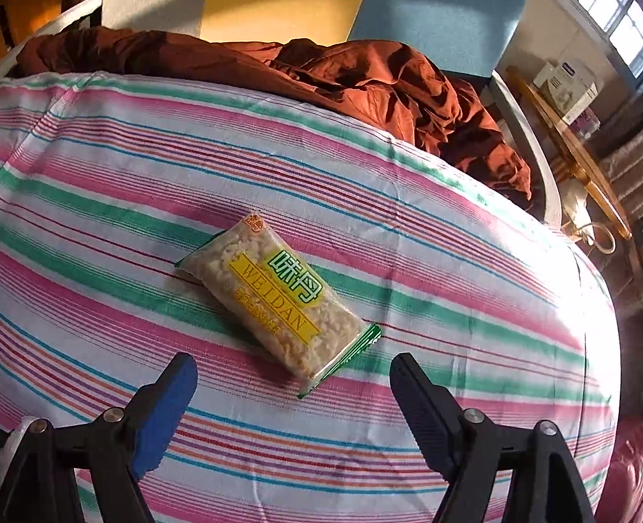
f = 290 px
Operator: Compute the depth of the spot at pixel (480,97) in camera coordinates. Answer in centimetres. Roughly is fine.
Robot: 60 centimetres
Operator: Give me the range from the camera to the brown crumpled cloth at pixel (347,73). Answer in centimetres. Roughly is fine.
Robot: 32 centimetres
Operator: Would you say the spot at pixel (226,277) lies more than 6 centimetres from where the camera is?
Robot: yes
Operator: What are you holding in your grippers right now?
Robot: Nothing
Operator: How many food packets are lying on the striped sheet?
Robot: Just one
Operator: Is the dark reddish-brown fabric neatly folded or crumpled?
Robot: It is crumpled in a loose heap.
Operator: Depth reading at the spot at pixel (443,375)? Answer in centimetres. Roughly is fine.
Robot: 18 centimetres
